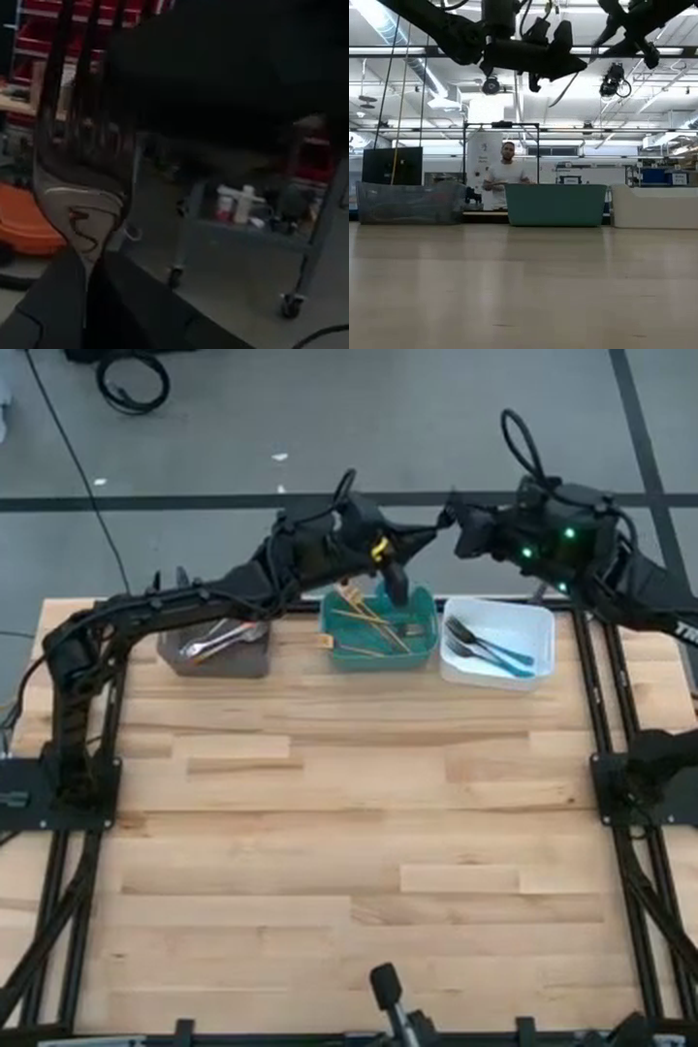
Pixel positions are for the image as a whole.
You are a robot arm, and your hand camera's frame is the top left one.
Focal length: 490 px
[request] How far does the camera sit from pixel [145, 249]? I need it in feet. Leave out the unit.
[reply] 9.4
[request] Can you tell how far pixel [59, 327] is from the camera? I need it in feet. Leave out the unit.
[reply] 0.2
[request] Need depth of pixel [292, 3] from the camera. I need it in feet. Leave out the unit.
[reply] 0.4
[request] How far is pixel [224, 311] from me, looking through this camera? I need it in feet. Leave out the unit.
[reply] 8.1
[request] If you stretched a string from pixel [224, 311] straight to pixel [292, 3], how long would it be? I need it in feet. Leave out the unit.
[reply] 8.1
